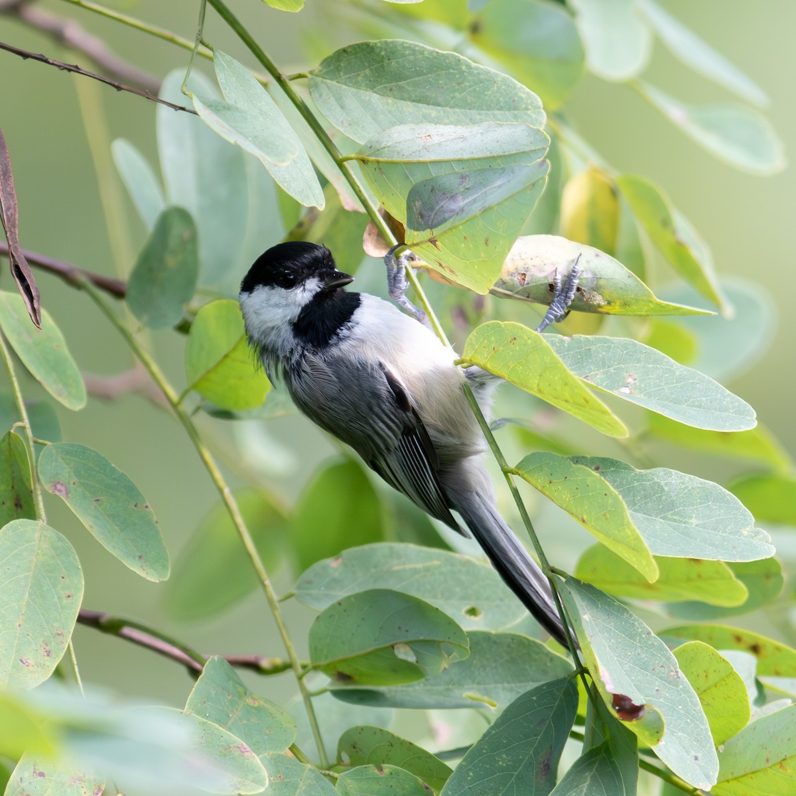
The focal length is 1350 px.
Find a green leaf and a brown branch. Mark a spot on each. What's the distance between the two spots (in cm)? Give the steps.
Green leaf: at (473, 676), depth ~ 28.5 cm
Brown branch: at (172, 645), depth ~ 29.9 cm
Difference in the image plane ~ 6.6 cm
Depth difference = 29.9 - 28.5 = 1.4 cm
Straight-line distance = sqrt(difference in the image plane**2 + depth difference**2) = sqrt(6.6**2 + 1.4**2) = 6.7 cm
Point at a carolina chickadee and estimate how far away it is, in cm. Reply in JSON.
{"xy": [386, 398], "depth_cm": 36.3}
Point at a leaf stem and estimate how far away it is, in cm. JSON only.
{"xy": [225, 498], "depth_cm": 30.9}
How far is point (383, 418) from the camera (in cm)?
36.3
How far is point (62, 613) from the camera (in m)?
0.252
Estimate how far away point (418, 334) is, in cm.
35.8
